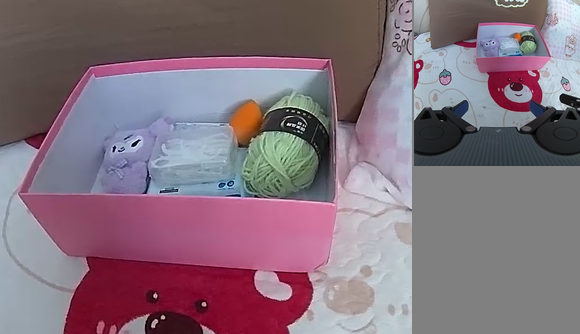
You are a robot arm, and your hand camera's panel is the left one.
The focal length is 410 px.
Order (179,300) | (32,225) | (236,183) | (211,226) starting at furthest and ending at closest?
(32,225)
(236,183)
(179,300)
(211,226)

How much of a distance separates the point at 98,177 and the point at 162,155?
10.6 cm

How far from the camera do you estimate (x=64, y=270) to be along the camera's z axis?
424mm

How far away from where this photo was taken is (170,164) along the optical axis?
0.442 meters

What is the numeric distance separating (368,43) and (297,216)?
0.244 m

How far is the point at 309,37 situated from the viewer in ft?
1.431

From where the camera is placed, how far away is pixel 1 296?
1.336ft

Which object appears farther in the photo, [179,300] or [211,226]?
[179,300]

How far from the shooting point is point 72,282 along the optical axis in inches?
16.18

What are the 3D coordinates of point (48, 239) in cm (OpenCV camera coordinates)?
(-18.5, 7.9, 45.9)

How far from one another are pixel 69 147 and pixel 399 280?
14.75 inches

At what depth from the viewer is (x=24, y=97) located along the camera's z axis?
21.52 inches

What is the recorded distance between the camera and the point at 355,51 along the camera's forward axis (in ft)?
1.448

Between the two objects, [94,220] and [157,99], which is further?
[157,99]

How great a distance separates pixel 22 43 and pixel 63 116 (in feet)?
0.535

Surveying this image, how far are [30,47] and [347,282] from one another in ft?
1.579

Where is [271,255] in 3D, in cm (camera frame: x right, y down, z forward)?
(6.0, 8.0, 36.9)

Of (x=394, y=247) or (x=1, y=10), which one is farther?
(x=1, y=10)

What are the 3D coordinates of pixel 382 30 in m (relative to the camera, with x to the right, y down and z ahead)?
(0.196, -0.165, 0.431)

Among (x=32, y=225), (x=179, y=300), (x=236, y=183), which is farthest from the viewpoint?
(x=32, y=225)

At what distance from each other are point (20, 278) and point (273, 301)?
0.914 ft

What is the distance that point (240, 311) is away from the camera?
362 millimetres

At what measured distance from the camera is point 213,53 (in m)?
0.467
